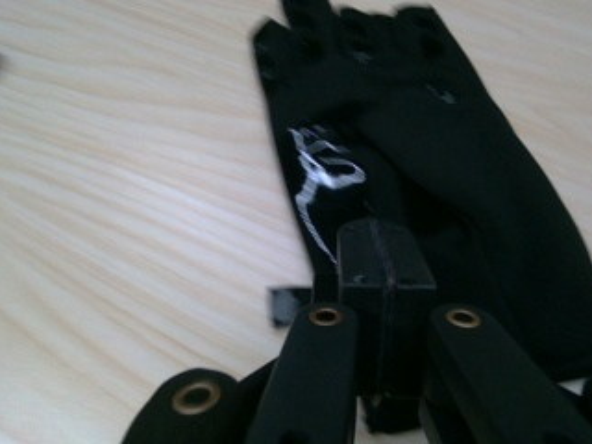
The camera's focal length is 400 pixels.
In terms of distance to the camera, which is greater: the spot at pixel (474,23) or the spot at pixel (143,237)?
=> The spot at pixel (474,23).
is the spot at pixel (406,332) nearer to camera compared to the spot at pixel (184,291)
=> Yes.
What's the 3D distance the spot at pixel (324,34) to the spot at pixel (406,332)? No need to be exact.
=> 153 millimetres.
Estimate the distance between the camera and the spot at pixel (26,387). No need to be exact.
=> 139 millimetres.
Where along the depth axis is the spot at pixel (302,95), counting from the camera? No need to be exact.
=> 165 millimetres.
